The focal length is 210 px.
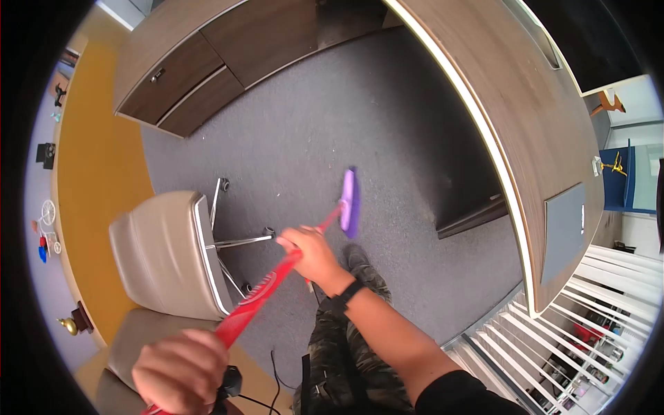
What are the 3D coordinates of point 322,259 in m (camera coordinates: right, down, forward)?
(-0.047, 0.091, 0.355)

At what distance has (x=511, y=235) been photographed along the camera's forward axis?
123.6 cm

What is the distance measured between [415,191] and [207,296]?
3.460 ft

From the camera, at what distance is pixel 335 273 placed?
14.00 inches

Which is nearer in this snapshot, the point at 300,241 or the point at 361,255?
the point at 300,241

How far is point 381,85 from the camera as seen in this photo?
1.04m

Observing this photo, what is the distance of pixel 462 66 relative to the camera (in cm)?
32.7

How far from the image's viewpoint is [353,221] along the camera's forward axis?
1.07m

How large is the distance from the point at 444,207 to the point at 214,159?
1.31m

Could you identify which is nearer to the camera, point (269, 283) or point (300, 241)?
point (269, 283)

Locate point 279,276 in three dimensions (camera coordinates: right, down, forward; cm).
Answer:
(-10.2, 10.2, 28.6)

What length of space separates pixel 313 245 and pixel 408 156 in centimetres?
90.9

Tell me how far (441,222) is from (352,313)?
3.133 ft

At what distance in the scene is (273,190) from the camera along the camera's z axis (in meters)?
1.01

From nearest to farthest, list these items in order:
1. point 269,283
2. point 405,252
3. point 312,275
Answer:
1. point 269,283
2. point 312,275
3. point 405,252

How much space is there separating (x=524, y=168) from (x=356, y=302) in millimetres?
453

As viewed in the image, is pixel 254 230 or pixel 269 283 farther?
pixel 254 230

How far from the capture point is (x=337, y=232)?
1.04m

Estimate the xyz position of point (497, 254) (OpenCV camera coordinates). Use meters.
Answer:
(1.040, 0.343, 1.207)

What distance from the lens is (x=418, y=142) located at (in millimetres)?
1128

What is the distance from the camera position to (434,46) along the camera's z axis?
32.9 cm

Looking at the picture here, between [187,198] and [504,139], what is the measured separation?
0.82m

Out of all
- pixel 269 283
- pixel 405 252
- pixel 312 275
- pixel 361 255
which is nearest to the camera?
pixel 269 283
